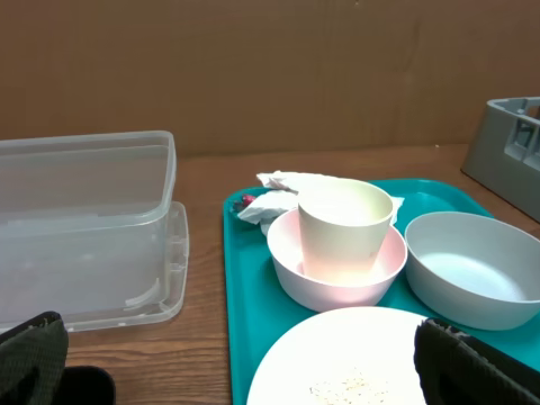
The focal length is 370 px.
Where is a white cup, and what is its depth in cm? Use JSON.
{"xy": [345, 206], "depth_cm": 32.5}
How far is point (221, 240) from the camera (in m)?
0.412
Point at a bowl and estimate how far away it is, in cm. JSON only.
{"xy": [487, 275], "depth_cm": 34.2}
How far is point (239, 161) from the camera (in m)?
0.593
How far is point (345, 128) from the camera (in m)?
0.615
